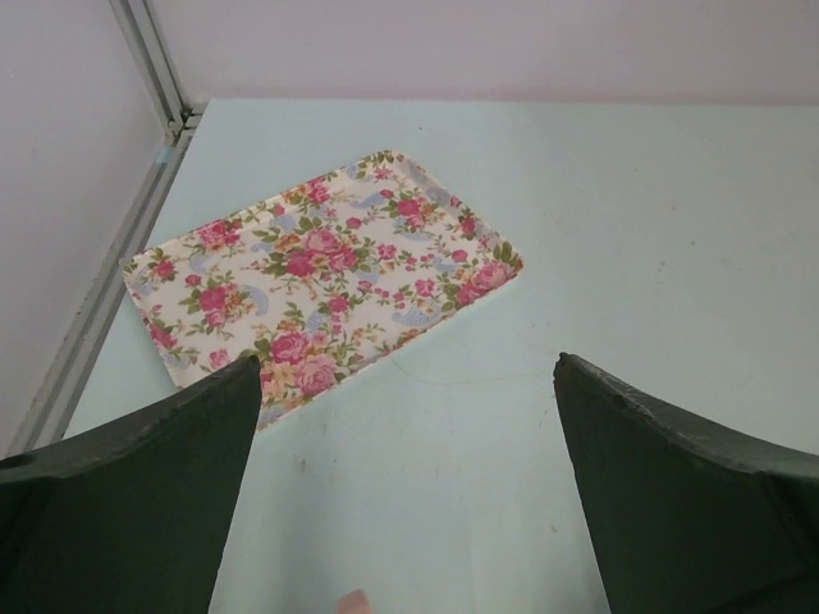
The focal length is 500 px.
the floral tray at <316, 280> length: 30 cm.
